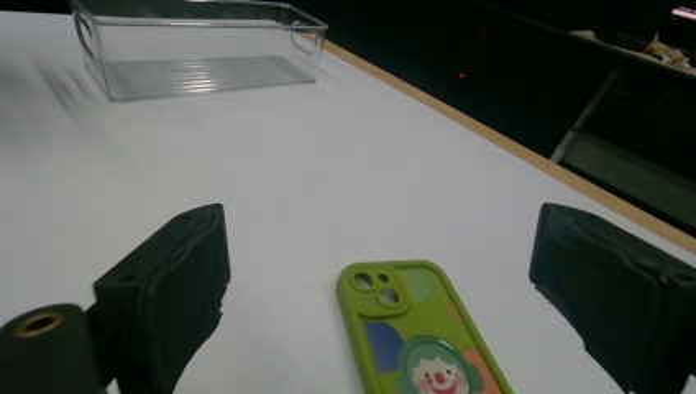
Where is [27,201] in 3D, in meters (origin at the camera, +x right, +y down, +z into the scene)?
(-0.203, 0.003, 0.225)

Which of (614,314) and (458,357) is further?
(458,357)

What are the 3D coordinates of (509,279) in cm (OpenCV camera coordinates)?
(12.1, 6.2, 26.6)

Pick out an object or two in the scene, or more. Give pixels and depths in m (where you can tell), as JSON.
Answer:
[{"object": "cartoon-printed case", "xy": [419, 339], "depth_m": 0.197}, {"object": "long clear plastic tray", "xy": [197, 45]}]

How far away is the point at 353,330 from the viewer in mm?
194

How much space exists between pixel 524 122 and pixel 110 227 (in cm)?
178.9

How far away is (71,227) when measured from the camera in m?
0.217

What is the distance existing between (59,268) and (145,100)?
0.698 feet

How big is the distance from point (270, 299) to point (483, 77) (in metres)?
1.961

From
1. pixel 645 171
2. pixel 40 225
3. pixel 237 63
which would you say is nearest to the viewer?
pixel 40 225

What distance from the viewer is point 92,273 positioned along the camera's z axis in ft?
0.644

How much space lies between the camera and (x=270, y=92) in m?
0.432

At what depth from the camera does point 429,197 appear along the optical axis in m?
0.330

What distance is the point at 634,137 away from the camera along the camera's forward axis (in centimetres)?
153.8

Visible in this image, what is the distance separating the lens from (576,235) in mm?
76

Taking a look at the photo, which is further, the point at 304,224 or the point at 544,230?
the point at 304,224

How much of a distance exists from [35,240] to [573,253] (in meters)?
0.262

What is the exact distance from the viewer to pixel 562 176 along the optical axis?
0.480 metres
